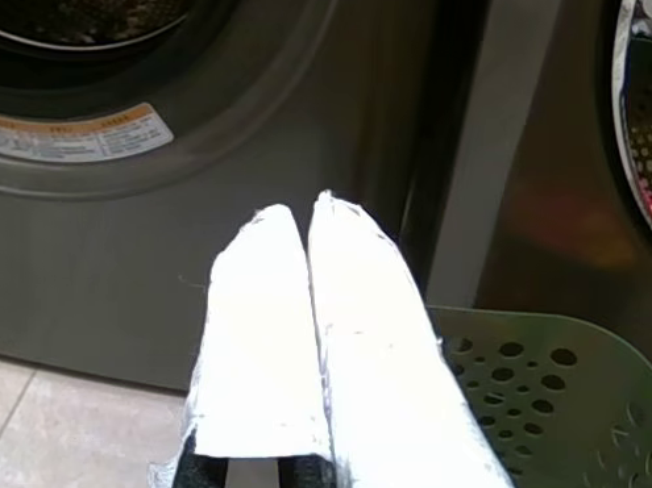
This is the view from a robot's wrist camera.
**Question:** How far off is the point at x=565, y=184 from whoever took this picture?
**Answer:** ~623 mm.

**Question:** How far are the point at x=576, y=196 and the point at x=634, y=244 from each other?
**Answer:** ~56 mm.

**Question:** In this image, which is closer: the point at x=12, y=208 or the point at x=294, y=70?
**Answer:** The point at x=294, y=70.

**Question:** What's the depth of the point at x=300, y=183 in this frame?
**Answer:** ~693 mm.

